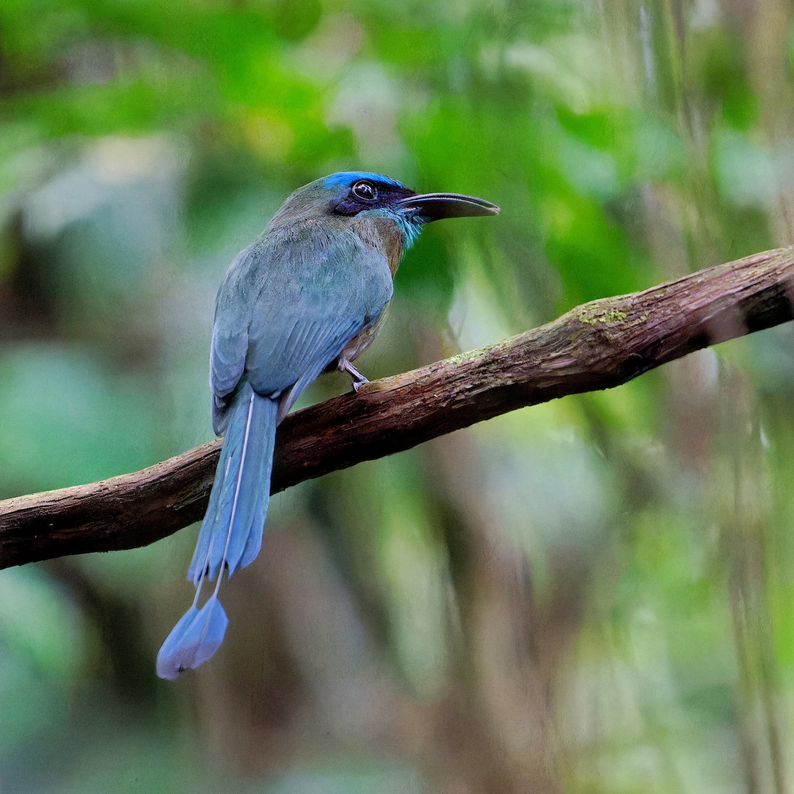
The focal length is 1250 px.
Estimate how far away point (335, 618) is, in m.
0.641
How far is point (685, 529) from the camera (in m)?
0.593
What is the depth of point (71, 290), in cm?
68.1
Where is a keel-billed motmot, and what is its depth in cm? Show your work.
Pixel: (288, 350)
Edge pixels: (157, 671), (368, 175)
Span in pixels = sqrt((368 - 157)^2 + (671 - 175)^2) = 539 px
Real span ≈ 27.0 cm
Distance = focal length * real span / span in pixels = 1250 * 27.0 / 539 = 62.6 cm
